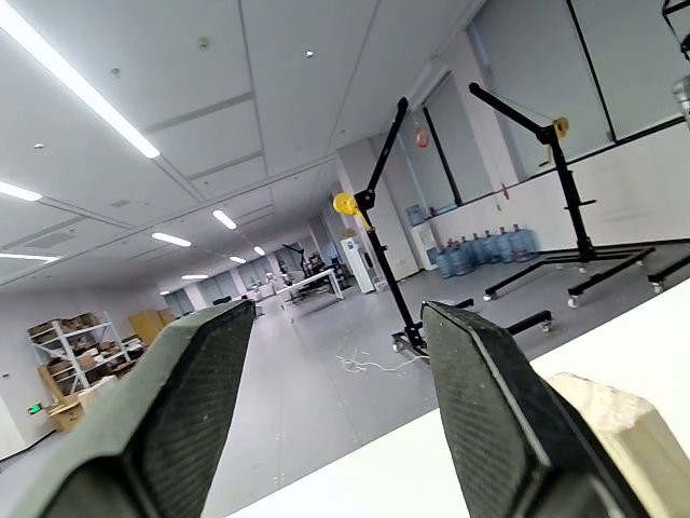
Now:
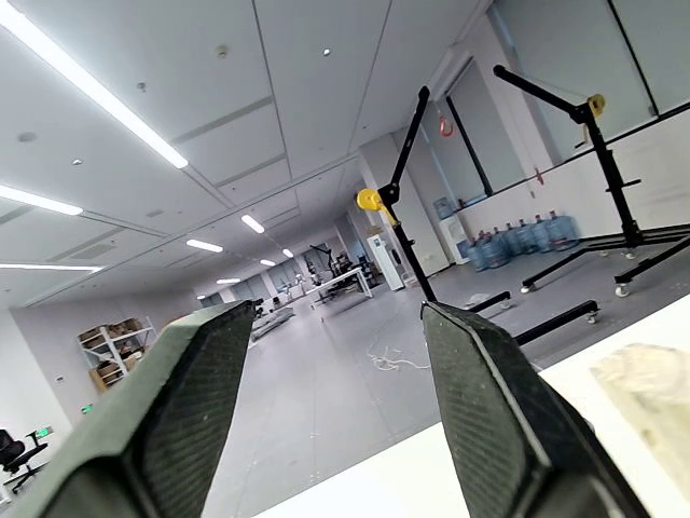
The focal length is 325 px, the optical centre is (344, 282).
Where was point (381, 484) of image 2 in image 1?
[350, 483]
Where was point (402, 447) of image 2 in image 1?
[371, 448]
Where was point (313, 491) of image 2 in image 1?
[284, 491]
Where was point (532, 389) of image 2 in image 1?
on the gripper
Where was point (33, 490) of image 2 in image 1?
on the gripper
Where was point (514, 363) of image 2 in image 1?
on the gripper
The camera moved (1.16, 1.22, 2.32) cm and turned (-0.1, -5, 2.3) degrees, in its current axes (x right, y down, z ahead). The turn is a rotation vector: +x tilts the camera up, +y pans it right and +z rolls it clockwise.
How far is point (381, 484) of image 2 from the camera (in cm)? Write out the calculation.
Match in image 1: (350, 483)
Lens distortion: small
With the camera's turn undone = (350, 483) rotated by (0.1, 5, -2.3) degrees = (387, 483)
Disparity in x = 387 - 381 = 6 px, too small to triangulate
Estimated depth ≈ 43.3 cm
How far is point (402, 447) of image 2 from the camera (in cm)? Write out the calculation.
Match in image 1: (371, 448)
Lens distortion: small
With the camera's turn undone = (371, 448) rotated by (0.1, 5, -2.3) degrees = (407, 447)
Disparity in x = 407 - 402 = 5 px, too small to triangulate
Estimated depth ≈ 48.7 cm
